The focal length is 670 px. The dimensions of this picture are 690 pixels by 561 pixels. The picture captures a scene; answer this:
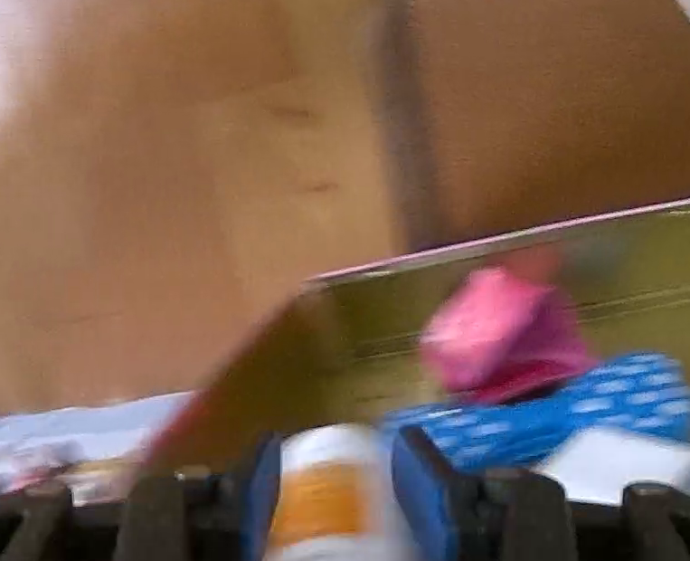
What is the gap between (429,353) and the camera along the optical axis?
0.41 metres

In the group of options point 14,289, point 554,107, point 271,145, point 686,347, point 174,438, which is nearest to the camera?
point 174,438

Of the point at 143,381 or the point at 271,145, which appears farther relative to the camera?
the point at 143,381

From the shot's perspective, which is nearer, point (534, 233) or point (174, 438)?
point (174, 438)

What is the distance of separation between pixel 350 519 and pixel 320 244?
0.951 feet

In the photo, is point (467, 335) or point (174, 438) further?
point (467, 335)

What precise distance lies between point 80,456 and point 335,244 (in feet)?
0.79

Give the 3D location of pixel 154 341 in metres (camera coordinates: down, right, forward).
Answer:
(0.049, -0.154, 0.528)

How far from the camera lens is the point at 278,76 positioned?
445 millimetres

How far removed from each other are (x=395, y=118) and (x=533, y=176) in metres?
0.10

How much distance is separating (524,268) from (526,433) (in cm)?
15.4

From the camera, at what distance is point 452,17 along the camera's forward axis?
0.41 meters

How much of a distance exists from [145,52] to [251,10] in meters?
0.08

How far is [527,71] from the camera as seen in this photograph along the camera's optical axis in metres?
0.41

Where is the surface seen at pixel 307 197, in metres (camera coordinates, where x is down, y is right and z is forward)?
(-0.059, -0.027, 0.478)

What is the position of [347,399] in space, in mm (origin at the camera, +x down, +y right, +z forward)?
(76, 2, 425)

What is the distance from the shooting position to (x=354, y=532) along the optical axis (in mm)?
214

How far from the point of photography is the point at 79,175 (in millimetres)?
478

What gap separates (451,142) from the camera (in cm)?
43.6

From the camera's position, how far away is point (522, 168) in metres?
0.43

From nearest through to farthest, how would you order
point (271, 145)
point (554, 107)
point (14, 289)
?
point (554, 107)
point (271, 145)
point (14, 289)

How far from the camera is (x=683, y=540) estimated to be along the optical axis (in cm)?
7.6

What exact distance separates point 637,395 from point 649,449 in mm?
67
